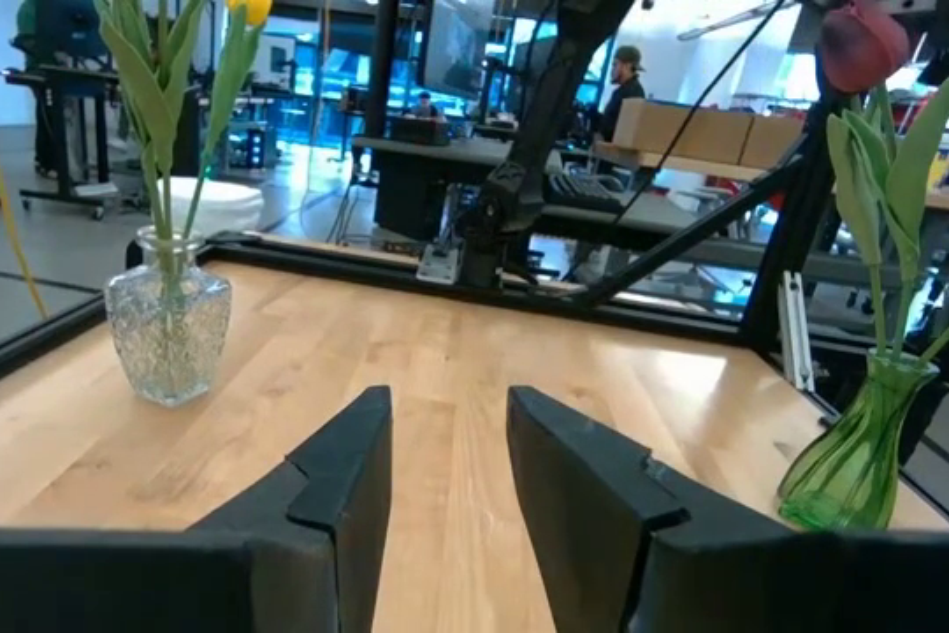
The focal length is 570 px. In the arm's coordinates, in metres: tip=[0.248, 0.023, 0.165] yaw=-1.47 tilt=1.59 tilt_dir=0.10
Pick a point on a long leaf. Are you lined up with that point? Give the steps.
Long leaf: pixel (860, 217)
Going straight down, the gripper lands: below the image
Offset right in the image ≈ 0.267 m
Offset up in the image ≈ 0.247 m
Image right, in the arm's axes = (cos(yaw), sin(yaw)) = (cos(-1.47), sin(-1.47)) = (0.101, -0.995)
Image up, in the arm's axes = (-sin(yaw), cos(yaw)) = (0.995, 0.101)
Move = offset right × image right + offset up × image up = 0.267 × (0.101, -0.995) + 0.247 × (0.995, 0.101) = (0.273, -0.241) m
Target = tip + move = (0.248, 0.023) + (0.273, -0.241) = (0.521, -0.218) m
Distance to move = √(0.273² + (-0.241)²) = 0.364 m
Lined up (within 0.02 m)? 0.364 ≥ 0.02, so no
